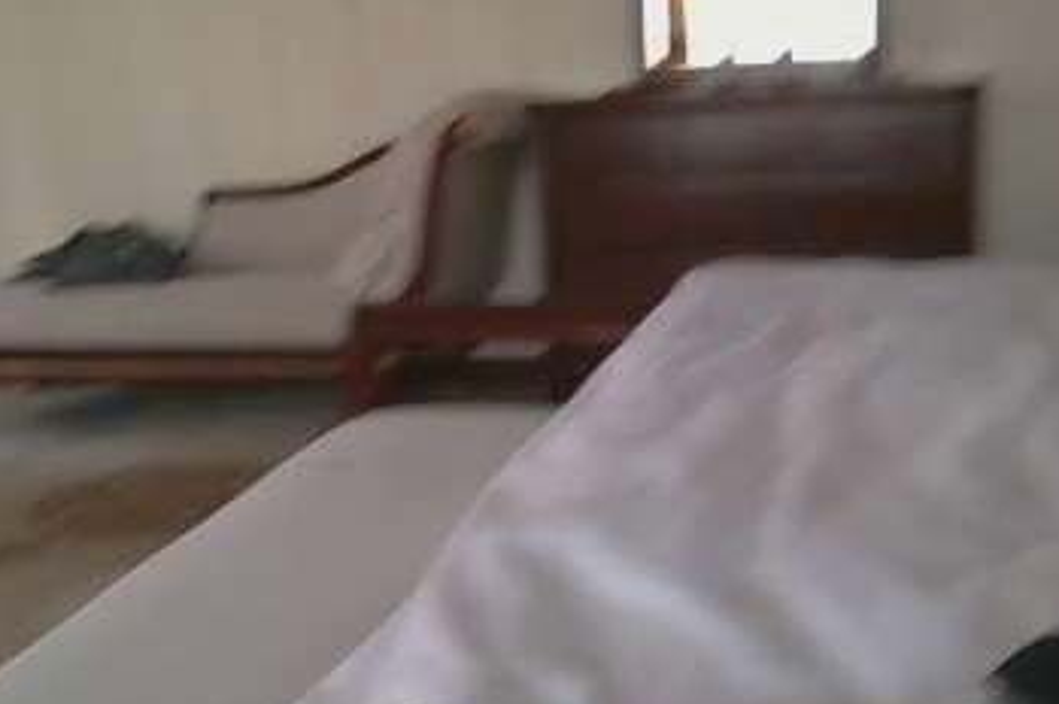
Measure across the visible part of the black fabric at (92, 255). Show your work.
Physical size ≈ 48.7 cm
Edges: (27, 260), (185, 249)
Size in the image = √((185 − 27)² + (260 − 249)²) = 158 px
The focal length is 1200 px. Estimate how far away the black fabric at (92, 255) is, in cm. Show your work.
Depth = focal length × physical size / size in the image = 1200 × 48.7 / 158 = 369.9 cm
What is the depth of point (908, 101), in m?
2.98
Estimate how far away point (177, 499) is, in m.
2.81
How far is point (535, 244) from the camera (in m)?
3.53
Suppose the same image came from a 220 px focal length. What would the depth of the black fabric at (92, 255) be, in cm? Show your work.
Depth = focal length × physical size / size in the image = 220 × 48.7 / 158 = 67.8 cm
